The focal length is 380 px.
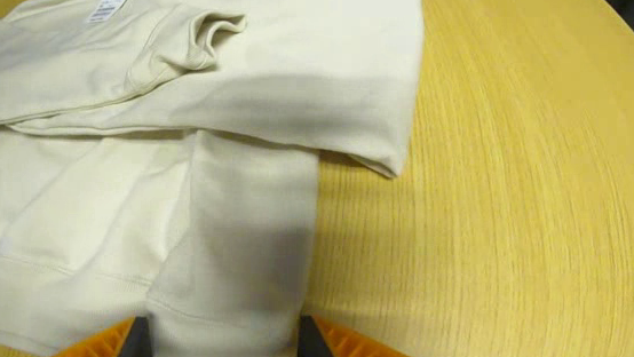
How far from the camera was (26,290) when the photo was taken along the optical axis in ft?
0.488

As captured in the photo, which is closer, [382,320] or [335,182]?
[382,320]

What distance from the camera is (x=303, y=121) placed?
0.200m

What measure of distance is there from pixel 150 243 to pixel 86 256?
0.133 feet

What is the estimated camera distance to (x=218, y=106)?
0.650ft

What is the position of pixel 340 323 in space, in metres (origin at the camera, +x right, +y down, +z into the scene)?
(0.015, 0.076, 0.162)

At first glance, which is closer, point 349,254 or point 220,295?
point 220,295

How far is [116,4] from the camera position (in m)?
0.317

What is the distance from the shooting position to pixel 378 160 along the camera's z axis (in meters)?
0.197

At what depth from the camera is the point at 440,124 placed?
0.223 m

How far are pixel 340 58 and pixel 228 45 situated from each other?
0.083 meters

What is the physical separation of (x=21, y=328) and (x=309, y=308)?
0.516 feet

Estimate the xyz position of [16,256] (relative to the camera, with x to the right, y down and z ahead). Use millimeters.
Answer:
(-174, 58, 160)

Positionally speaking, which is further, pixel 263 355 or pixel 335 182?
pixel 335 182

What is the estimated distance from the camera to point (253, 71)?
8.93 inches

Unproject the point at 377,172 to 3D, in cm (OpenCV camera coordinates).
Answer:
(3.4, -0.4, 20.5)

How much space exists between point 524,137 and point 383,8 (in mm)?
150

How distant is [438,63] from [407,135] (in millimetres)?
90

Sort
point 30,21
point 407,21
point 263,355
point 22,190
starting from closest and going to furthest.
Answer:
point 263,355, point 22,190, point 407,21, point 30,21

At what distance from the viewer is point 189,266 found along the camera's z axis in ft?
0.509

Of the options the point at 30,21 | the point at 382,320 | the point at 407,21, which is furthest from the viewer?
the point at 30,21

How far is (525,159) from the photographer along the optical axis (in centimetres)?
20.9

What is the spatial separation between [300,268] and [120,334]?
0.284ft
